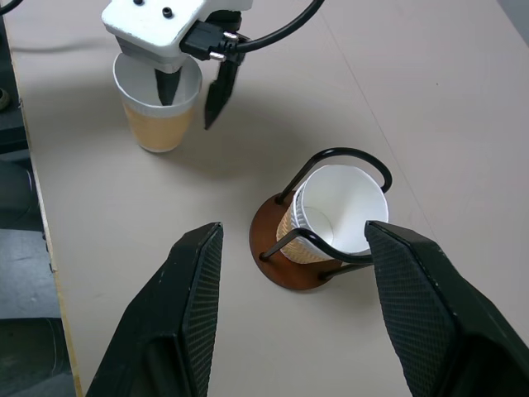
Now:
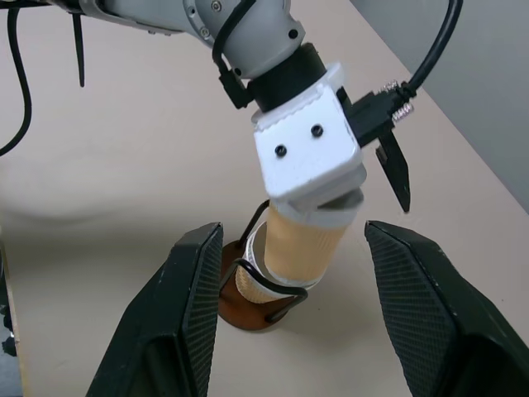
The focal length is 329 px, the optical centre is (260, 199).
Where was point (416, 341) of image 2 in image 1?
on the gripper
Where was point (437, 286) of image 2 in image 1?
on the gripper
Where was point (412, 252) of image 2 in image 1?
on the gripper
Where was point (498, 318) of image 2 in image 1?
on the gripper
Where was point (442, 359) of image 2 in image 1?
on the gripper
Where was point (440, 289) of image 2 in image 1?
on the gripper
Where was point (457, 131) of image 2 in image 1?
out of view
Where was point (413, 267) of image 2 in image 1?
on the gripper
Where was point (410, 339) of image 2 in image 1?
on the gripper
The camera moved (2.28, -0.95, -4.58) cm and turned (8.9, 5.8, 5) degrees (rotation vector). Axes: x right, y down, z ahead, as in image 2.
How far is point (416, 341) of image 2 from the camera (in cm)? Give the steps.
In image 1: it moves with the camera, so can't triangulate
Estimated depth: about 7.2 cm
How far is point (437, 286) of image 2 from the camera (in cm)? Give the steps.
In image 1: it moves with the camera, so can't triangulate
Estimated depth: about 6.6 cm
